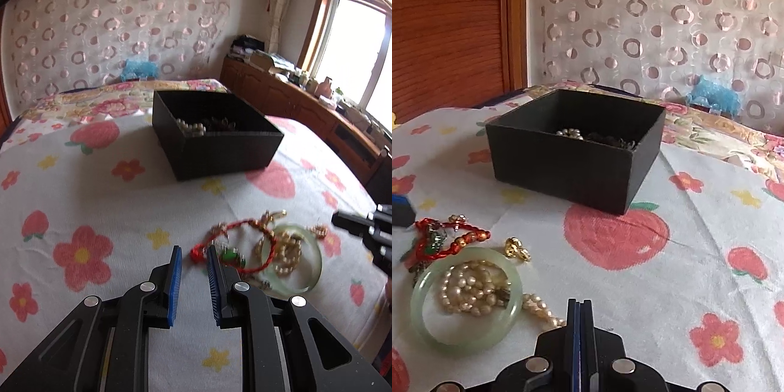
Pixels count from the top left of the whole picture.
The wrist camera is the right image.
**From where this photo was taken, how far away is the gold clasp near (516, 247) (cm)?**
About 17.9 centimetres.

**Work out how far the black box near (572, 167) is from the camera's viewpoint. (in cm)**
About 21.0 centimetres.

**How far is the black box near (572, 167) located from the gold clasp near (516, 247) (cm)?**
About 7.2 centimetres.

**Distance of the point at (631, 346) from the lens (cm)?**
About 13.2 centimetres.

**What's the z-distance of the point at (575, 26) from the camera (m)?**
About 1.897 metres.

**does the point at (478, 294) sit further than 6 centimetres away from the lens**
Yes.

